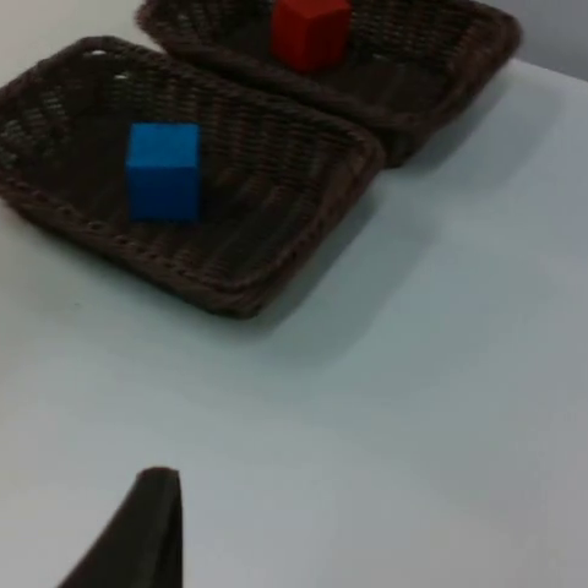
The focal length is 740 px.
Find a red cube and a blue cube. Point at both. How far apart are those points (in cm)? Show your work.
Red cube: at (310, 30), depth ≈ 63.6 cm
Blue cube: at (163, 170), depth ≈ 52.1 cm
Gap in the image plane ≈ 18.3 cm
Depth gap = 63.6 - 52.1 = 11.5 cm
Total distance = √(gap in the image plane² + depth gap²) = √(18.3² + 11.5²) = 21.6 cm
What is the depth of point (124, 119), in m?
0.638
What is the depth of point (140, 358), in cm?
48.7
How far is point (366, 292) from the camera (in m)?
0.520
